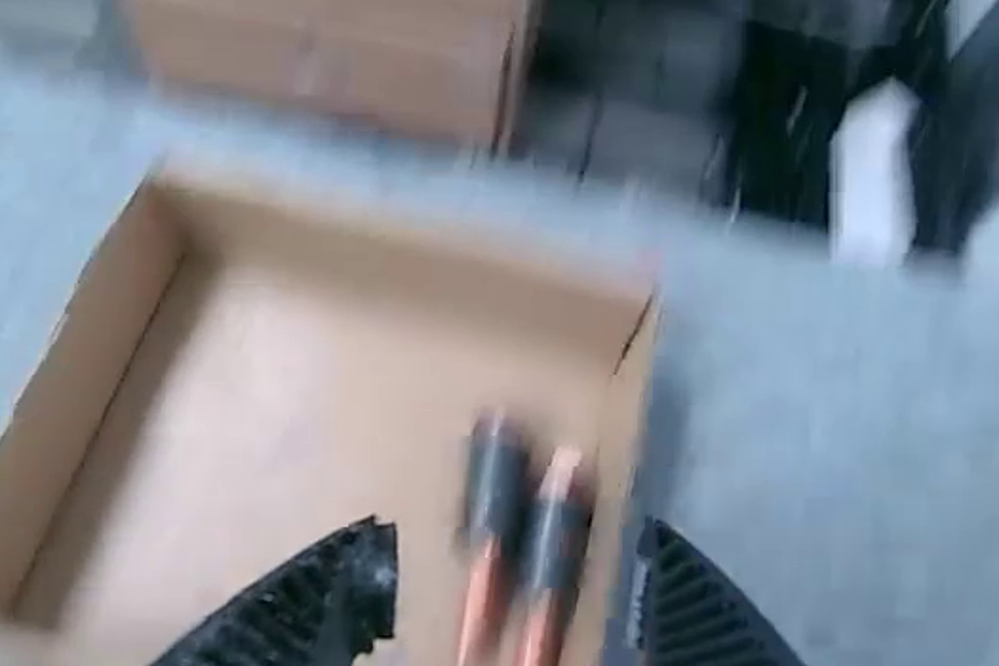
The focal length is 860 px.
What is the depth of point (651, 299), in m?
0.234
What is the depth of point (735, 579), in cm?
24.1
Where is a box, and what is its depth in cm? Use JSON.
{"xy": [269, 372], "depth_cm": 26.0}
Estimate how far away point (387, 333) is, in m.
0.264
